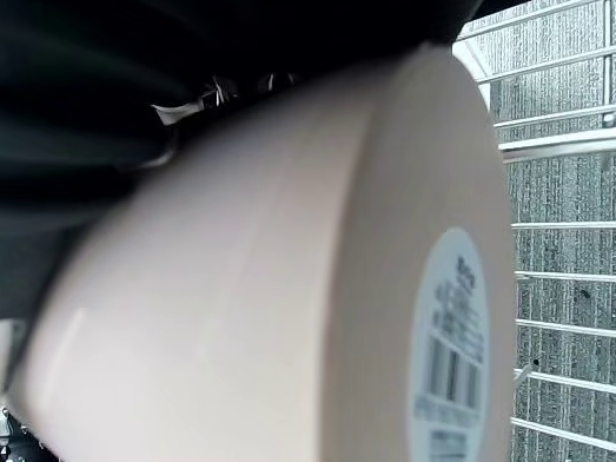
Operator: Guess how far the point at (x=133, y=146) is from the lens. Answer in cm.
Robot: 5.8
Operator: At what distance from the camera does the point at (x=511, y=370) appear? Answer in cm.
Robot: 9.2
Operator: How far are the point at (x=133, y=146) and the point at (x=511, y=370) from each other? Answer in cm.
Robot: 9.6
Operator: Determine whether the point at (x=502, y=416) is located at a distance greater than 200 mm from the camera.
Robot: No.
